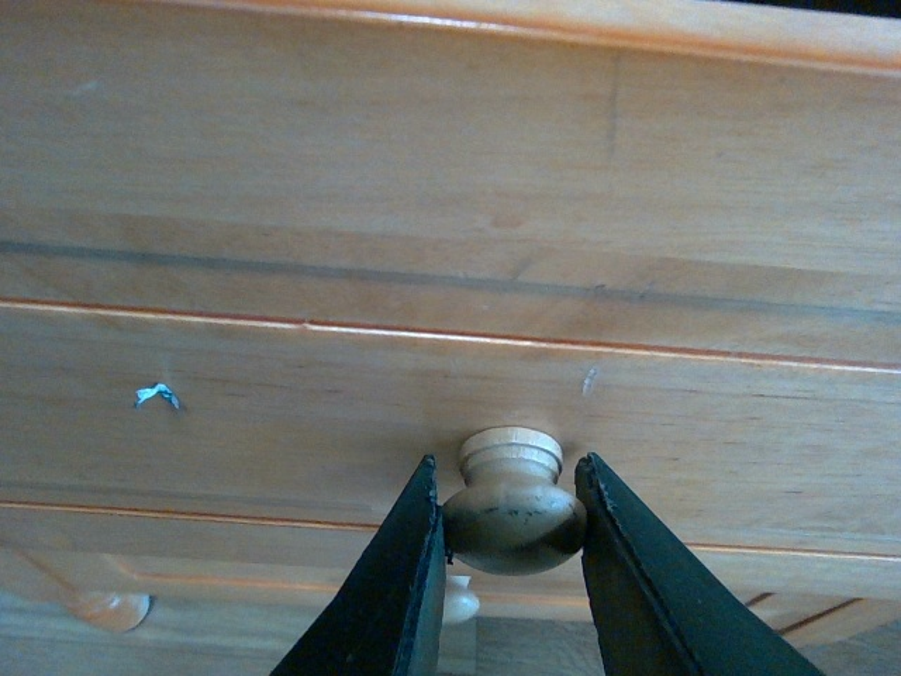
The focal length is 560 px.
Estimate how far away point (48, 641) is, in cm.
36.4
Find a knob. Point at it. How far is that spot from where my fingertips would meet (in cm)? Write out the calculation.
Where the fingertips would meet: at (495, 470), depth ≈ 10.0 cm
Knob: at (514, 503), depth ≈ 8.5 cm
Ahead = object depth − fingertip depth = 8.5 − 10.0 = -1.5 cm
Right of the fingertips ≈ 0.2 cm
Down from the fingertips ≈ 0.2 cm
Straight-line distance = √(ahead² + right² + down²) = √((-1.5)² + 0.2² + 0.2²) = 1.5 cm
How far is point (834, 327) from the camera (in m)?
0.077
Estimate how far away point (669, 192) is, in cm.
6.2
